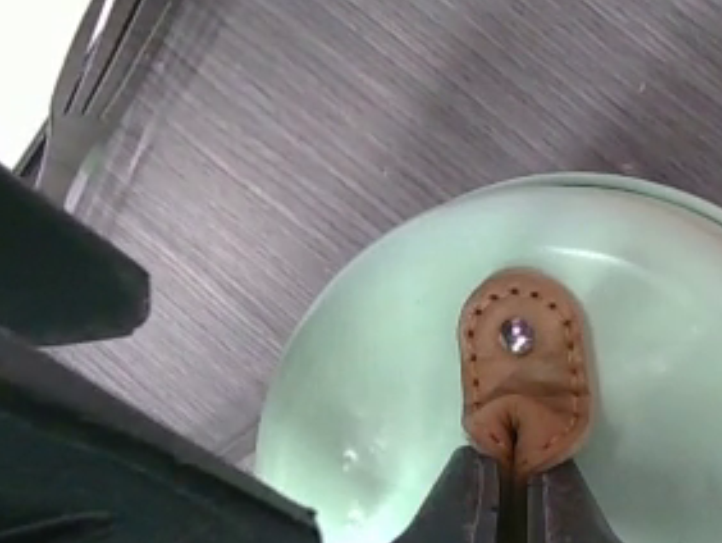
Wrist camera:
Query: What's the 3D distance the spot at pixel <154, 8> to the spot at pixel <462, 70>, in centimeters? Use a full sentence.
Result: A straight line from the spot at pixel <154, 8> to the spot at pixel <462, 70> would be 10.4 cm long.
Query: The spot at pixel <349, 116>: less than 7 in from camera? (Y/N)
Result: N
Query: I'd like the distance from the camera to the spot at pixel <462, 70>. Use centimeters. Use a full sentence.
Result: Measured from the camera, the spot at pixel <462, 70> is 32.3 cm away.
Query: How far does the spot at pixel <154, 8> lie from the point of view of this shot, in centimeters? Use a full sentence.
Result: The estimated depth of the spot at pixel <154, 8> from the camera is 34.9 cm.
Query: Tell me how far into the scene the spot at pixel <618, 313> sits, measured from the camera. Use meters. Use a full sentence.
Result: The camera is separated from the spot at pixel <618, 313> by 0.141 m.
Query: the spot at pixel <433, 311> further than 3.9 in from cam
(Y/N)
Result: Y
